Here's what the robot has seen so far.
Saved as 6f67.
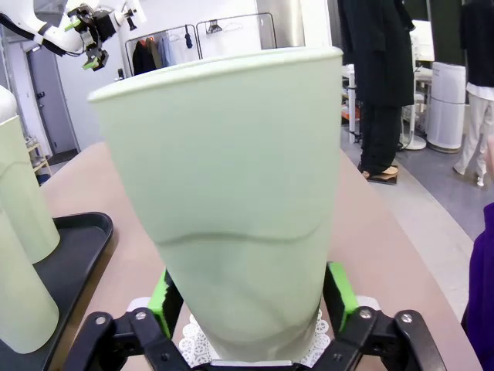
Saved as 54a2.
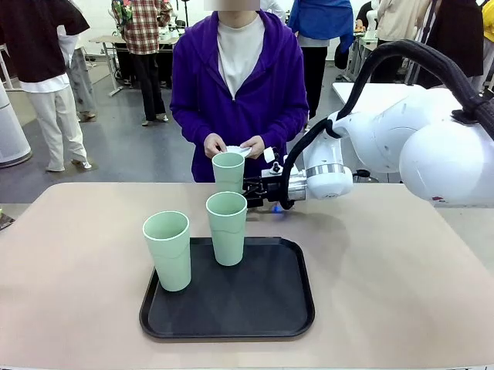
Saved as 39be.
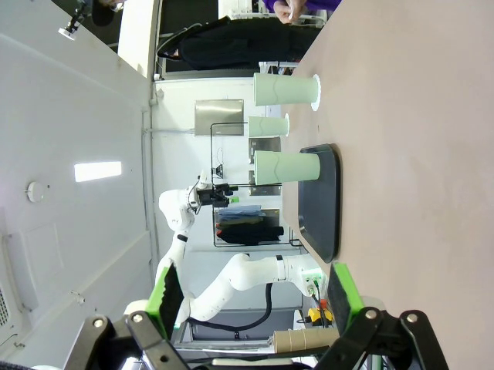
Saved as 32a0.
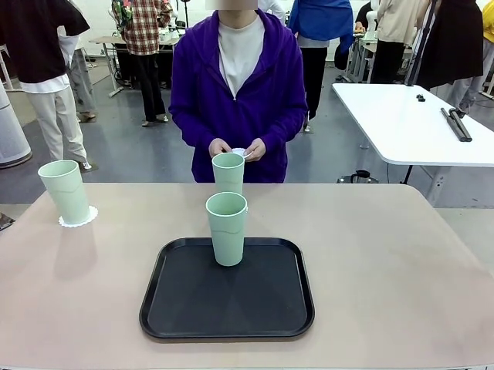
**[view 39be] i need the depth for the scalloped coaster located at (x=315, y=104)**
0.68m

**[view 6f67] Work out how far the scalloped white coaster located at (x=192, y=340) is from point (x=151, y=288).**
0.07m

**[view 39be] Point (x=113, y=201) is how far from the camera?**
3.13m

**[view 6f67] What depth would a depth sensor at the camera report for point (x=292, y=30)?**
3.18m

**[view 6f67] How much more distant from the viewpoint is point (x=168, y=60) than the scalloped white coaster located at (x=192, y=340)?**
3.05m

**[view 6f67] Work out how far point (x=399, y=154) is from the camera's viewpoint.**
2.26m

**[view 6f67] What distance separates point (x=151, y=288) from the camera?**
0.21m

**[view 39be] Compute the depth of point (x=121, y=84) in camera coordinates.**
3.08m

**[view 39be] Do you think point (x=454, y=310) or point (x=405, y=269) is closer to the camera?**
Point (x=454, y=310)

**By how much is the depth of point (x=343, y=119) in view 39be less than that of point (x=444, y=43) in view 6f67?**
2.45m

